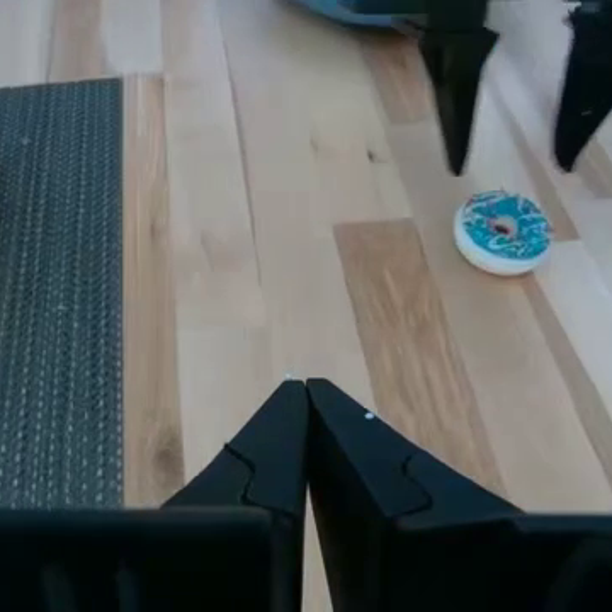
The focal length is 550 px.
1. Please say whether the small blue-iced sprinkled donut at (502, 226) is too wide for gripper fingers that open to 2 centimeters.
yes
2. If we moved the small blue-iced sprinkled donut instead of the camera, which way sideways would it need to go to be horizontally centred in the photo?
left
